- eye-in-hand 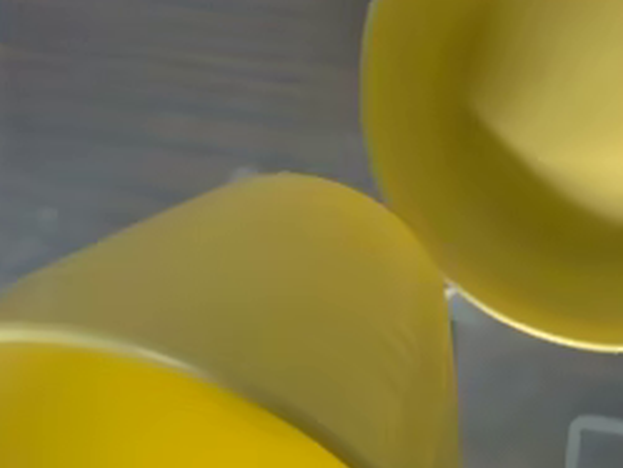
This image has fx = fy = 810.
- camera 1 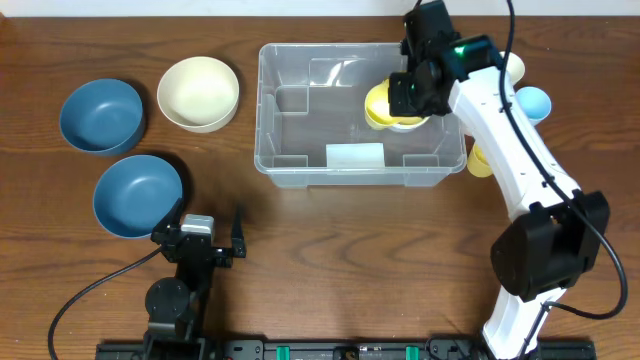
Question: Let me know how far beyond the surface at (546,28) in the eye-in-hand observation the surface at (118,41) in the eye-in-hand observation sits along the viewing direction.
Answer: 5.6 cm

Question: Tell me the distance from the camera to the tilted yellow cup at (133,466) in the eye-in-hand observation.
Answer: 14.3 cm

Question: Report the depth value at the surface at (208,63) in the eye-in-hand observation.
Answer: 27.0 cm

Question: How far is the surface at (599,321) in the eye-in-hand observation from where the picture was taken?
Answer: 18.2 cm

